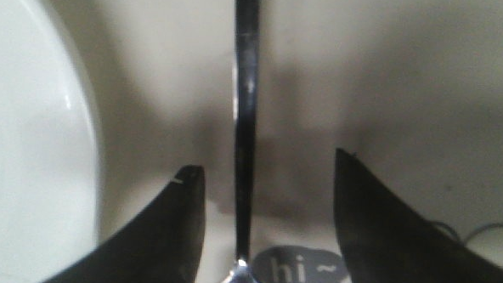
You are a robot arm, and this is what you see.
Tell me which is closer to the gripper: the plate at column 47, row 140 or the spoon at column 241, row 280.
A. the spoon
B. the plate
Answer: A
